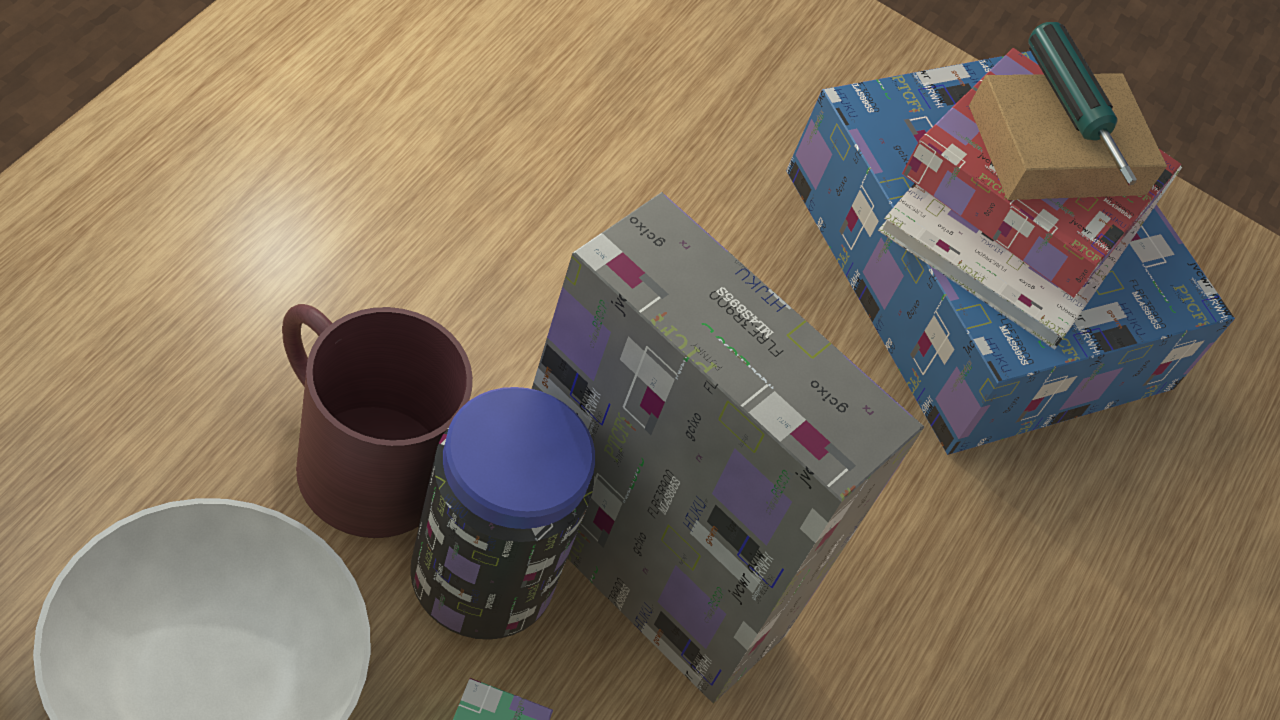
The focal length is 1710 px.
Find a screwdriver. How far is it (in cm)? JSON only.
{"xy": [1077, 88], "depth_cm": 95.9}
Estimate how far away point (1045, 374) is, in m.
0.96
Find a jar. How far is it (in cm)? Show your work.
Position in the image: (501, 512)
Endpoints: (426, 494), (576, 532)
Span in pixels = sqrt((576 - 426)^2 + (532 - 494)^2) = 155 px
Actual span: about 7.2 cm
Distance from the camera = focal length * actual span / span in pixels = 1710 * 7.2 / 155 = 79.4 cm
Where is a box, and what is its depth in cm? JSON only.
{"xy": [1053, 145], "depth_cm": 95.7}
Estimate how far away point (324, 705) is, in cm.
82.4
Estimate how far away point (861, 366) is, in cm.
103.4
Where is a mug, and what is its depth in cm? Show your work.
Position in the image: (378, 398)
Endpoints: (377, 307), (377, 537)
Span in pixels = 537 - 307 = 230 px
Actual span: about 12.2 cm
Distance from the camera = focal length * actual span / span in pixels = 1710 * 12.2 / 230 = 90.7 cm
